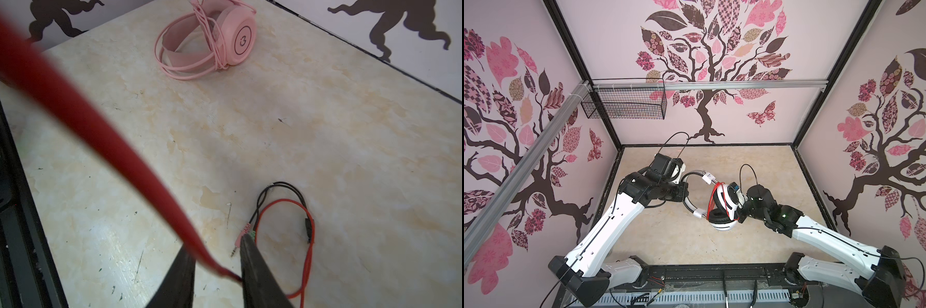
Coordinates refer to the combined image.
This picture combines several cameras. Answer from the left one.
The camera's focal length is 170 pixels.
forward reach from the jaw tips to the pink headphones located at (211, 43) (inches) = 12.9
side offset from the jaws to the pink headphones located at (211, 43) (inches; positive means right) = -0.2
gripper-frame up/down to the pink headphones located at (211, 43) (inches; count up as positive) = 3.9
